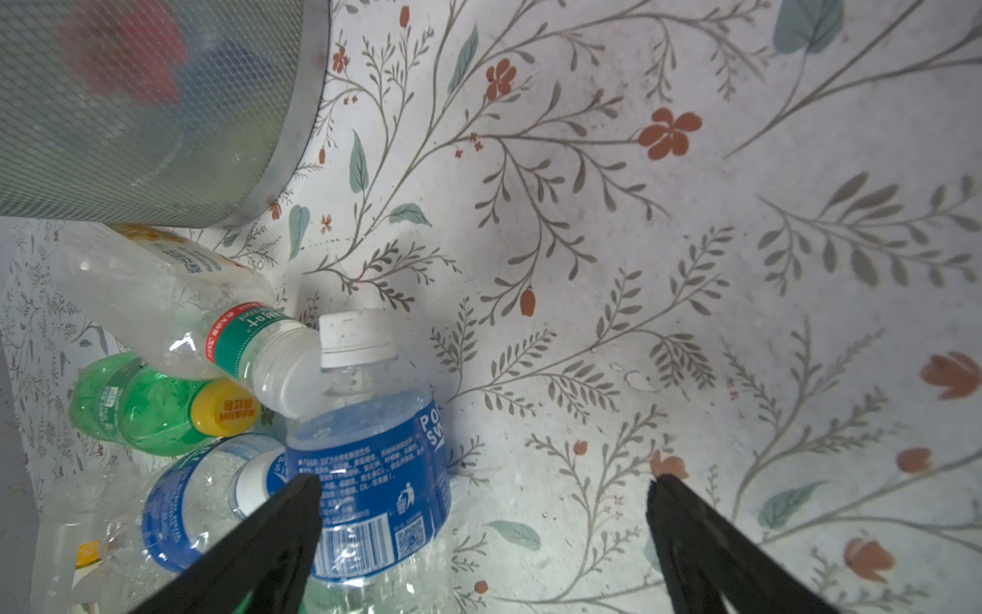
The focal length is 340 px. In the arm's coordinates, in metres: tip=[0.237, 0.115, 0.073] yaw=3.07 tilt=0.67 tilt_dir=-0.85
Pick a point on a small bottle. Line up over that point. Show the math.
Small bottle: pixel (373, 444)
Spot straight below the gripper: (553, 421)
Offset right in the picture ≈ -0.051 m
Offset up in the picture ≈ 0.000 m
Picture right, in the arm's axes = (cos(yaw), sin(yaw)) = (cos(3.07), sin(3.07)) = (-0.997, 0.072)
Picture up, in the arm's axes = (-sin(yaw), cos(yaw)) = (-0.072, -0.997)
Move = offset right × picture right + offset up × picture up = -0.051 × (-0.997, 0.072) + 0.000 × (-0.072, -0.997) = (0.051, -0.004) m
New position = tip + move = (0.237, 0.115) + (0.051, -0.004) = (0.288, 0.111) m
Distance to move = √(0.051² + (-0.004)²) = 0.051 m
Lined up to begin with (within 0.02 m)? 0.051 ≥ 0.02, so no
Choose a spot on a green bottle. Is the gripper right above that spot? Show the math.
Green bottle: pixel (161, 414)
Spot straight below the gripper: (553, 421)
Offset right in the picture ≈ -0.217 m
Offset up in the picture ≈ -0.015 m (measured in the arm's xy plane; from this camera angle, the point appears above the landing spot)
Picture right, in the arm's axes = (cos(yaw), sin(yaw)) = (cos(3.07), sin(3.07)) = (-0.997, 0.072)
Picture up, in the arm's axes = (-sin(yaw), cos(yaw)) = (-0.072, -0.997)
Move = offset right × picture right + offset up × picture up = -0.217 × (-0.997, 0.072) + (-0.015) × (-0.072, -0.997) = (0.217, -0.001) m
New position = tip + move = (0.237, 0.115) + (0.217, -0.001) = (0.454, 0.114) m
Distance to move = √(0.217² + (-0.001)²) = 0.217 m
Lined up (within 0.02 m)? 0.217 ≥ 0.02, so no
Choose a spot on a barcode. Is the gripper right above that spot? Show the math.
Barcode: pixel (356, 553)
Spot straight below the gripper: (553, 421)
Offset right in the picture ≈ -0.055 m
Offset up in the picture ≈ -0.036 m
Picture right, in the arm's axes = (cos(yaw), sin(yaw)) = (cos(3.07), sin(3.07)) = (-0.997, 0.072)
Picture up, in the arm's axes = (-sin(yaw), cos(yaw)) = (-0.072, -0.997)
Move = offset right × picture right + offset up × picture up = -0.055 × (-0.997, 0.072) + (-0.036) × (-0.072, -0.997) = (0.057, 0.032) m
New position = tip + move = (0.237, 0.115) + (0.057, 0.032) = (0.294, 0.147) m
Distance to move = √(0.057² + 0.032²) = 0.065 m
Lined up (within 0.02 m)? 0.065 ≥ 0.02, so no
